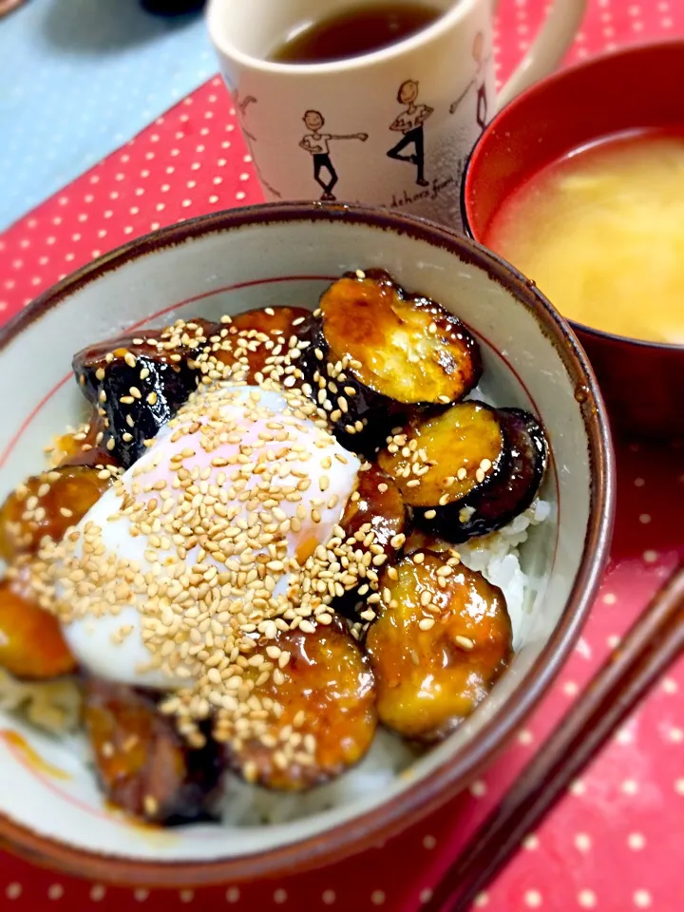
Side to side, the width of the glazed eggplant near 436,644 is about 39 millimetres.
The physical length of the soft egg white comes to roughly 76 millimetres.
Relative to the camera, the soft egg white sits at a depth of 256 millimetres.
distance from the soft egg white near 133,549 to the glazed eggplant near 436,644 is roughly 72 millimetres
